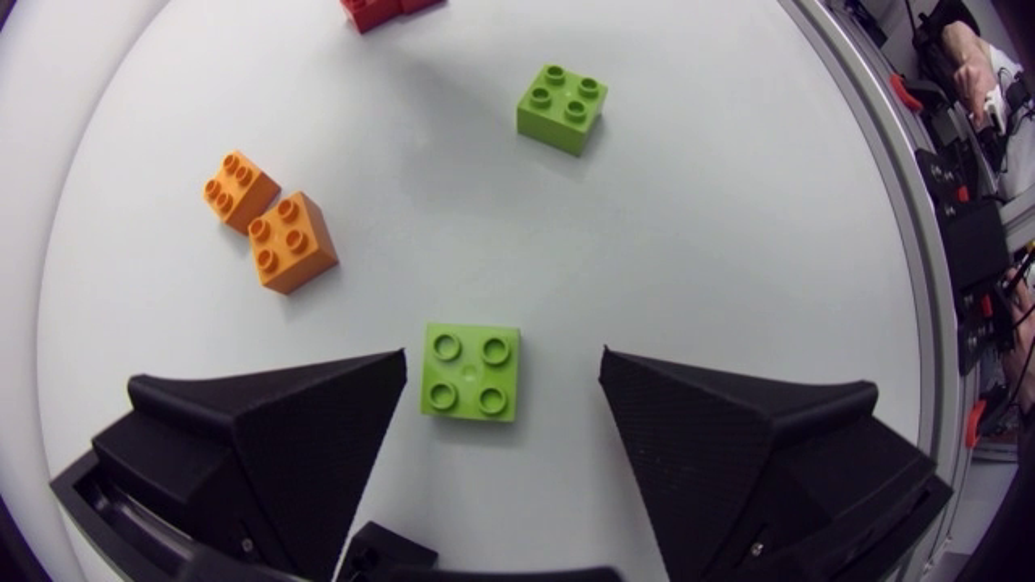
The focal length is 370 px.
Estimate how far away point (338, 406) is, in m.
0.074
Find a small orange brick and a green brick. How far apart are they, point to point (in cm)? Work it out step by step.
Small orange brick: at (293, 248), depth ≈ 12.7 cm
Green brick: at (473, 354), depth ≈ 11.6 cm
Difference in the image plane ≈ 8.0 cm
Depth difference = 12.7 - 11.6 = 1.1 cm
Total distance = √(difference in the image plane² + depth difference²) = √(8.0² + 1.1²) = 8.1 cm
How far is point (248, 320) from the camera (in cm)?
14.2
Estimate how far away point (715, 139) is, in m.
0.159
